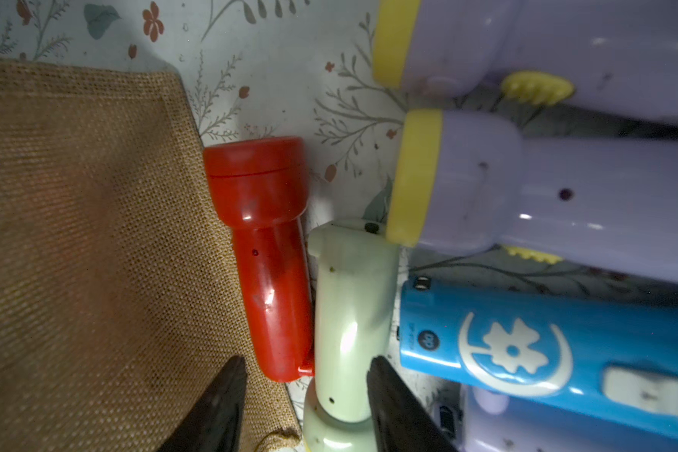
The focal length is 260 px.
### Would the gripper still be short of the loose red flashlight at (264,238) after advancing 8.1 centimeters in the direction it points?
No.

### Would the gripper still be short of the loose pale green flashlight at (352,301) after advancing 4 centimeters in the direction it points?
No.

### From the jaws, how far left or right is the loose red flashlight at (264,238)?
2.1 centimeters to the left.

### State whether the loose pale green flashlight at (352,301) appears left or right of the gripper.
Right.

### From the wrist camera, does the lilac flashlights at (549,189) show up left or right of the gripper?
Right.

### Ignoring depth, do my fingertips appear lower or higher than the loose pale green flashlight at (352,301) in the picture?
Lower.

